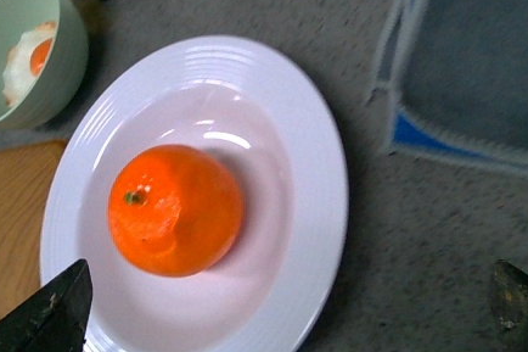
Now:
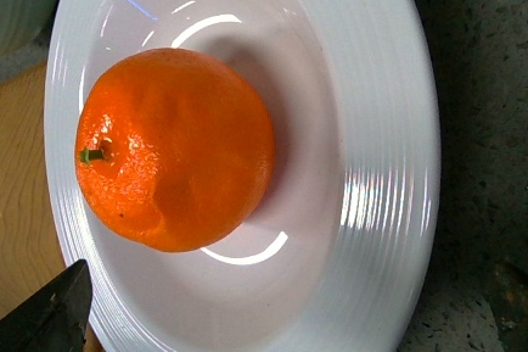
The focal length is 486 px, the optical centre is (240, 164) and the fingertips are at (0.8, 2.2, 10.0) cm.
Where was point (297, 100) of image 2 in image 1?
[259, 192]
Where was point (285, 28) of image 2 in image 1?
[260, 148]
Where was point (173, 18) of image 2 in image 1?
[184, 129]
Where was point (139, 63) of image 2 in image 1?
[173, 148]
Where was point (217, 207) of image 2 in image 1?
[208, 243]
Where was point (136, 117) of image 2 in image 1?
[172, 178]
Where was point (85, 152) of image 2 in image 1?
[130, 195]
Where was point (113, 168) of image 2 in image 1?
[145, 209]
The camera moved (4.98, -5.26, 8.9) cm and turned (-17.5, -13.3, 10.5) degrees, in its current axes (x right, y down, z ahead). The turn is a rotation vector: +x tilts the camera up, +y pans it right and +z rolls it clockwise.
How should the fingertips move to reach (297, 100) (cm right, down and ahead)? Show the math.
Match in image 1: (259, 192)
Lens distortion: small
Without the rotation = (259, 192) rotated by (17.5, 13.3, -10.5) degrees = (369, 24)
Parallax in y = 24 − 100 = -76 px
Pixels from centre = 24 − 164 = -140 px
Depth = (focal length × move down − pixels from centre × move ahead) ÷ parallax = (486 × (-5.26) − (-140) × 8.9) ÷ (-76) = (-2556.36 − (-1246)) ÷ (-76) = -1310.36 ÷ (-76) = 17.2 cm
Right of the camera = (x − centre x) × depth ÷ focal length = (297 − 240) × 17.2 ÷ 486 = 2.0 cm
Down from the camera = (y − centre y) × depth ÷ focal length = (100 − 164) × 17.2 ÷ 486 = -2.3 cm
Offset = (right, down, depth) − fingertips = (2.0, -2.3, 17.2) − (0.8, 2.2, 10.0) = (1.2, -4.5, 7.2) cm
Between the fingers? no
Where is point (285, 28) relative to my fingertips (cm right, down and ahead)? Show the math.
Match in image 1: (260, 148)
Lens distortion: small
Without the rotation = (260, 148) rotated by (17.5, 13.3, -10.5) degrees = (363, -25)
Parallax in x = 363 − 285 = 78 px
Pixels from centre = 363 − 240 = 123 px
Depth = (focal length × move right − pixels from centre × move ahead) ÷ parallax = (486 × 4.98 − 123 × 8.9) ÷ 78 = (2420.28 − 1094.7) ÷ 78 = 1325.58 ÷ 78 = 17.0 cm
Right of the camera = (x − centre x) × depth ÷ focal length = (285 − 240) × 17.0 ÷ 486 = 1.6 cm
Down from the camera = (y − centre y) × depth ÷ focal length = (28 − 164) × 17.0 ÷ 486 = -4.8 cm
Offset = (right, down, depth) − fingertips = (1.6, -4.8, 17.0) − (0.8, 2.2, 10.0) = (0.8, -7.0, 7.0) cm
Between the fingers? no
